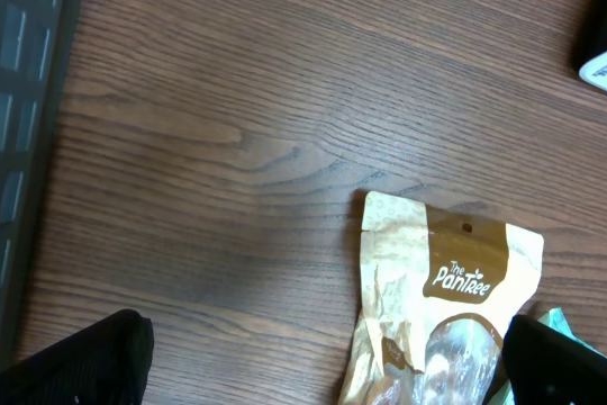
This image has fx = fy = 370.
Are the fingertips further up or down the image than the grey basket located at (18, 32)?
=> down
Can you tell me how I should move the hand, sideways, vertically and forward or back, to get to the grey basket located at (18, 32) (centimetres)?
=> left by 13.2; up by 7.0; forward by 10.3
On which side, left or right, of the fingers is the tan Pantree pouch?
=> right
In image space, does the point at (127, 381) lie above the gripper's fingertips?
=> no
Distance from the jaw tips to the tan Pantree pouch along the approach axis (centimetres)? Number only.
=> 12.4
